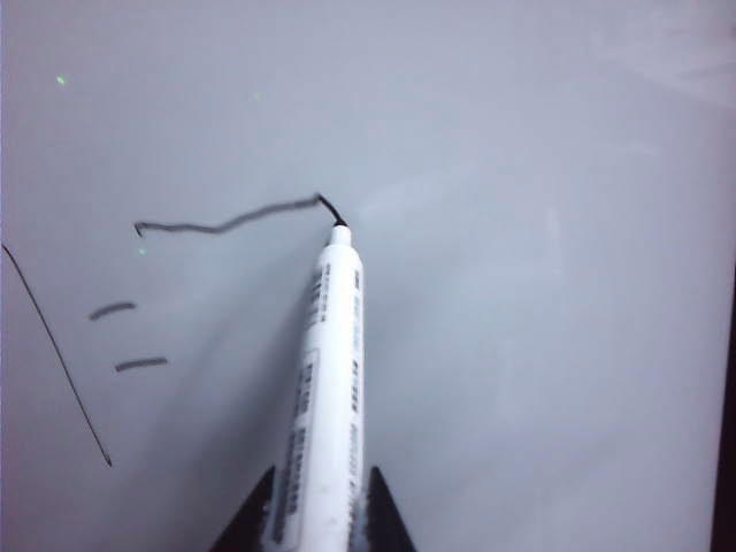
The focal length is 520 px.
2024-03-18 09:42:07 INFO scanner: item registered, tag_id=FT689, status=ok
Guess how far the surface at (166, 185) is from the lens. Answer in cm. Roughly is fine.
It's 18cm away.
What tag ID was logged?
FT689
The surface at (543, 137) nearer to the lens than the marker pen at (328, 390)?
No.
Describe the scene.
A gripper with dark tips holds a white marker pen against a smooth, pale grey surface. The pen's tip is at the end of a wavy black line. Two short dashes and a thin slanted line are also on the surface, to the left.
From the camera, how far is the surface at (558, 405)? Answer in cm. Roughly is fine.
Looks like 19cm.
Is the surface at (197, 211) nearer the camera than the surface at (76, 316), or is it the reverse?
The surface at (197, 211) is closest.
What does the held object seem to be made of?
Plastic
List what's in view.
Marker pen, dark gripper tips, pale surface, black lines
